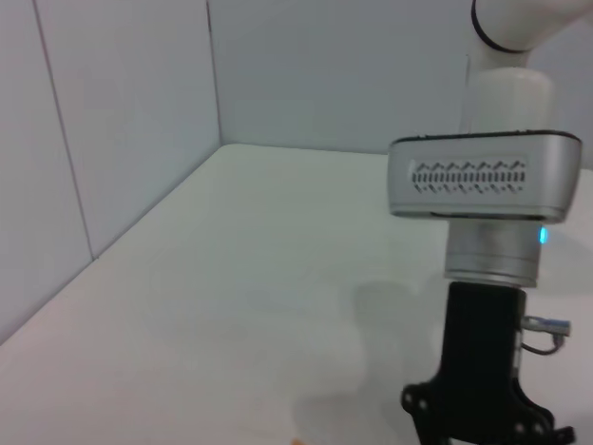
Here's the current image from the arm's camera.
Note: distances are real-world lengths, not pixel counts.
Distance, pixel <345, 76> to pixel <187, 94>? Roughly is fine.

24cm

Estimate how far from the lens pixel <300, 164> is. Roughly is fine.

92cm

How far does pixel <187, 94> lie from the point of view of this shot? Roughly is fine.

86cm

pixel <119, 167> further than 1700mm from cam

no

